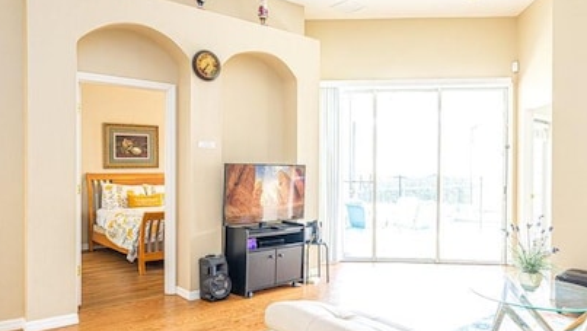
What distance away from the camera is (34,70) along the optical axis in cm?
380

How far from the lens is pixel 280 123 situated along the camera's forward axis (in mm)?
5730

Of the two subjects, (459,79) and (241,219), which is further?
(459,79)

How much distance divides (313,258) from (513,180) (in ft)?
9.44

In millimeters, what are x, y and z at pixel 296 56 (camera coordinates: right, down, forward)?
(44, -1265, 5470)

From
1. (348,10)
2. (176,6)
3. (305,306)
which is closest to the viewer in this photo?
(305,306)

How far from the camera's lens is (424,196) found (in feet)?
21.2

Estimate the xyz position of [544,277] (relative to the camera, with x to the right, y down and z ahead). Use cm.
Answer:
(174, 78, 312)

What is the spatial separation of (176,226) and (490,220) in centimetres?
412

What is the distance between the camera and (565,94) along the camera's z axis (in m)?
4.30

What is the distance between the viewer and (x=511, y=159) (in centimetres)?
609

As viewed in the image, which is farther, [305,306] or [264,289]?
[264,289]

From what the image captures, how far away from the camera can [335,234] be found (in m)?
6.51

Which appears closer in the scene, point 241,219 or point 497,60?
point 241,219

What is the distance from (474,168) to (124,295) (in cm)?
463

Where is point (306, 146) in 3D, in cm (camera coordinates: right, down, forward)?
(17, -22, 562)

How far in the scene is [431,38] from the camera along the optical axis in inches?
249

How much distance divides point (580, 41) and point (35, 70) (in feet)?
15.4

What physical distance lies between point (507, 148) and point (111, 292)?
16.9ft

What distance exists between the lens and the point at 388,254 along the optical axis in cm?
653

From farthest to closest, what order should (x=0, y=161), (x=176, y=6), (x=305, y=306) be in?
(x=176, y=6) → (x=0, y=161) → (x=305, y=306)

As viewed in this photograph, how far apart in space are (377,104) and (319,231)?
84.0 inches

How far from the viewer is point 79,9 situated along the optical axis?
400 centimetres
